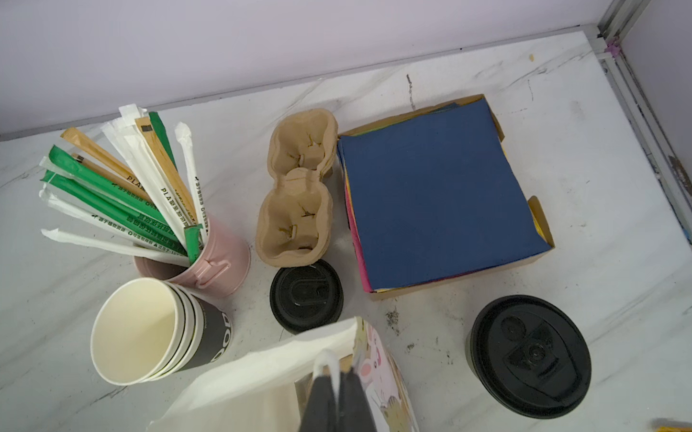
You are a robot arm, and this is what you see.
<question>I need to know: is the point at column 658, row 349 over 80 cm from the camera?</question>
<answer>No.</answer>
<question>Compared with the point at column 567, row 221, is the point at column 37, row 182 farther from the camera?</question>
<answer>Yes.</answer>
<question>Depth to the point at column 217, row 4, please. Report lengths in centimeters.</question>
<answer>45.0</answer>
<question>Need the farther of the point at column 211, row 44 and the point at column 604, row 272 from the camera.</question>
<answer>point at column 211, row 44</answer>
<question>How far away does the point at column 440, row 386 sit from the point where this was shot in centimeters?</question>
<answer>37.2</answer>
